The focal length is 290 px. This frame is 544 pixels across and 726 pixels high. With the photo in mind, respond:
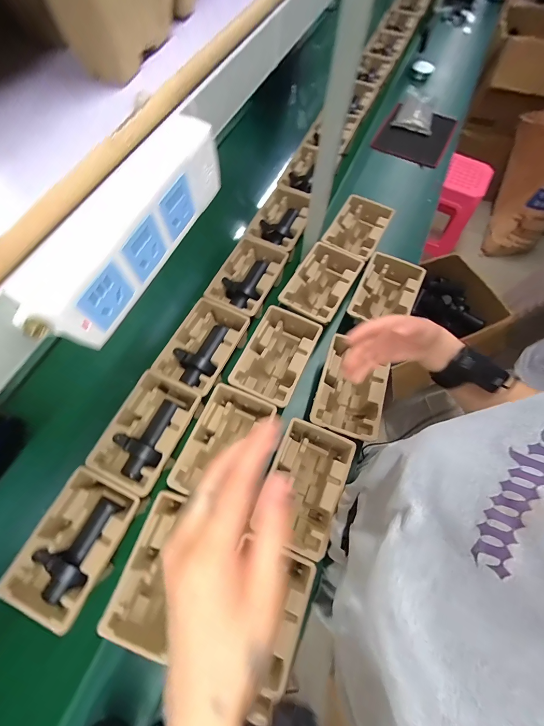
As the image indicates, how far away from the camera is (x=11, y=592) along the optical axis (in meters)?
0.487

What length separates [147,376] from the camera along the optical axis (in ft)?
2.103

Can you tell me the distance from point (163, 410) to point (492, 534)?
61.5 centimetres

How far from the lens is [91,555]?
0.515 m

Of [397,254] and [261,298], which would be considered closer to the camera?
[261,298]

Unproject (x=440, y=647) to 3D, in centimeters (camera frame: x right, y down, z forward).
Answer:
(11.1, 18.8, 19.0)

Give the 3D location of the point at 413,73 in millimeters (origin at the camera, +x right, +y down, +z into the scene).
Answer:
(573, -1175, 1165)

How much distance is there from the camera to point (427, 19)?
1205mm

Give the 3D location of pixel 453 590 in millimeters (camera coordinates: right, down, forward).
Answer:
(126, 158, 199)

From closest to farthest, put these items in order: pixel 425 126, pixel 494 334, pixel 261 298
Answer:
pixel 261 298 < pixel 425 126 < pixel 494 334

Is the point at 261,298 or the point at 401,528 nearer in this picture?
the point at 401,528

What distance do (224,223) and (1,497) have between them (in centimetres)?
163.5

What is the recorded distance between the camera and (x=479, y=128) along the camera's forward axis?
1.554 meters

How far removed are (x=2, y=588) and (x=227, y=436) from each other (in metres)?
0.448

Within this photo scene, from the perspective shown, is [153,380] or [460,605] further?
[153,380]

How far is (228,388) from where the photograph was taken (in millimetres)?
630

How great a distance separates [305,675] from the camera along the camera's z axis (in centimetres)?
56.5

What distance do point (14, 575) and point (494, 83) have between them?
91.04 inches

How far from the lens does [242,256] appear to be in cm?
80.1

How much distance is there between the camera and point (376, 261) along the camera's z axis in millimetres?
772

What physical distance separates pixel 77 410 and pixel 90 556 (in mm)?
1075

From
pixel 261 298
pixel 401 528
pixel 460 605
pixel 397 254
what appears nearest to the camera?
pixel 460 605

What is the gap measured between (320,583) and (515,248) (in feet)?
6.735
